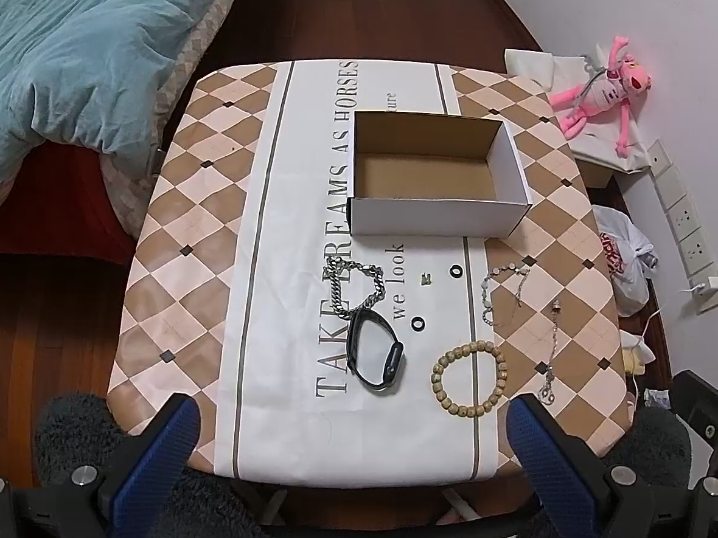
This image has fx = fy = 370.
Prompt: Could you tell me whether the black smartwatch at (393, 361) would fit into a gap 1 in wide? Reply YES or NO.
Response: NO

